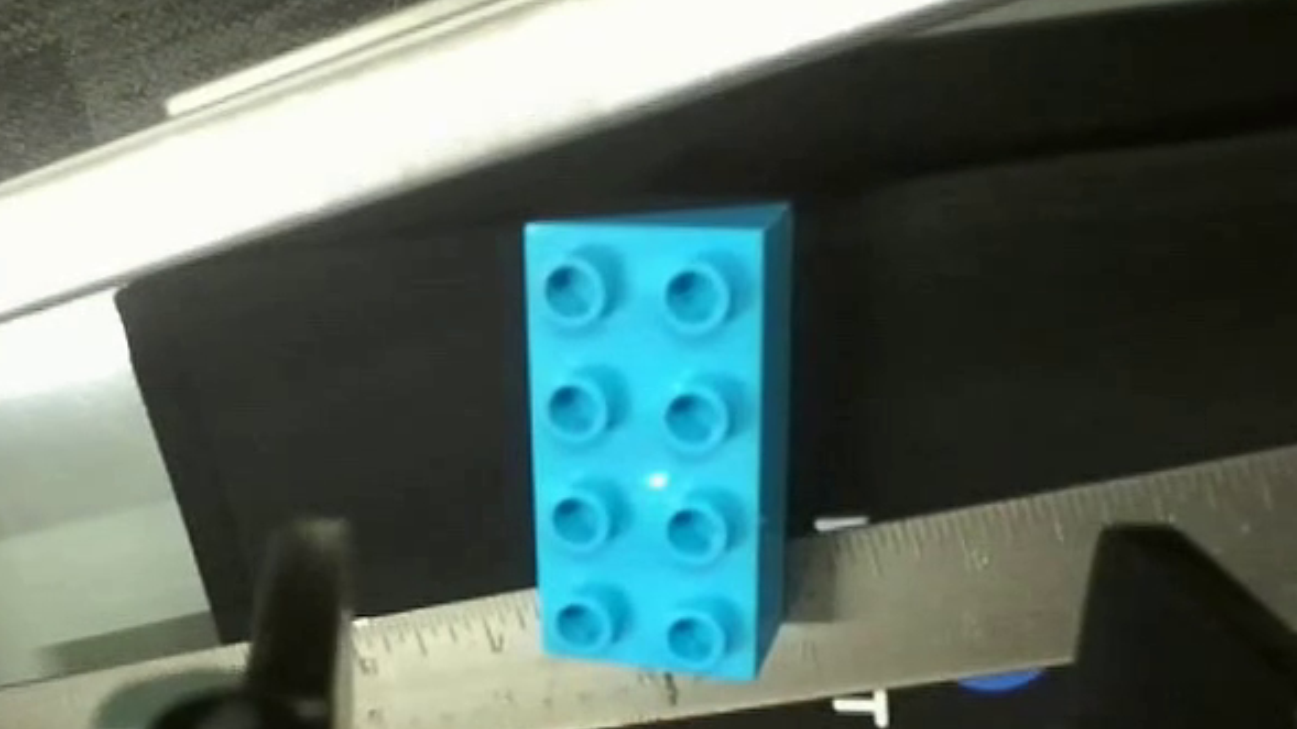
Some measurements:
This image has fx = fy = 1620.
Is the bright light-blue rectangular block more than 0.02 m wide, edge to edge? (Y/N)
Y

how long is the bright light-blue rectangular block actually, not in the image
Roughly is fine. Answer in a sentence.
I make the bright light-blue rectangular block about 0.07 m.

How far away from the viewer does the flat black case sit? Roughly is fine. Answer in a sentence.
Its depth is about 0.23 m.

